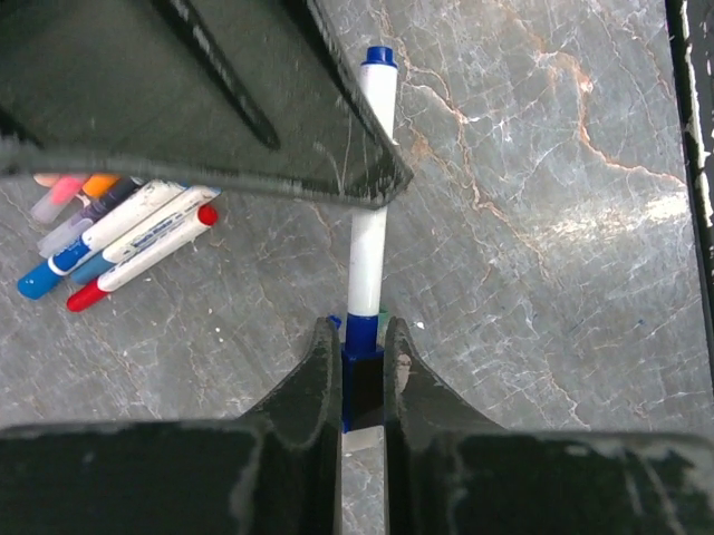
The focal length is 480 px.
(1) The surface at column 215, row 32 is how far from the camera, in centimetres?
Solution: 9.1 centimetres
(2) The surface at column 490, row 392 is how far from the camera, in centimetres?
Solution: 29.9 centimetres
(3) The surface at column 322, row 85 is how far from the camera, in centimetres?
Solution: 10.4 centimetres
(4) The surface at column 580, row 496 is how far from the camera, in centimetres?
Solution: 3.1 centimetres
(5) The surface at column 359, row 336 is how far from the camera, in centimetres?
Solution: 12.8 centimetres
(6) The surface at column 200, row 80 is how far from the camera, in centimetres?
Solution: 9.1 centimetres
